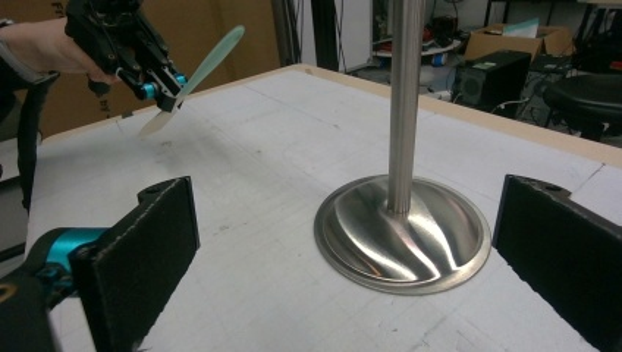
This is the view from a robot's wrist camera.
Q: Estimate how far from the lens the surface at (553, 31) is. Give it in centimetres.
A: 210.5 centimetres.
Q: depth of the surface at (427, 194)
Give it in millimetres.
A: 299 millimetres.
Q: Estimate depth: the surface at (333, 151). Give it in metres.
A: 0.398 metres.
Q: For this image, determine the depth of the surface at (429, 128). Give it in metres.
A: 0.422 metres.
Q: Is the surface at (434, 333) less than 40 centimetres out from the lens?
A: Yep.
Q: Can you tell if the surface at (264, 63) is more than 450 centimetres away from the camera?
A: Nope.
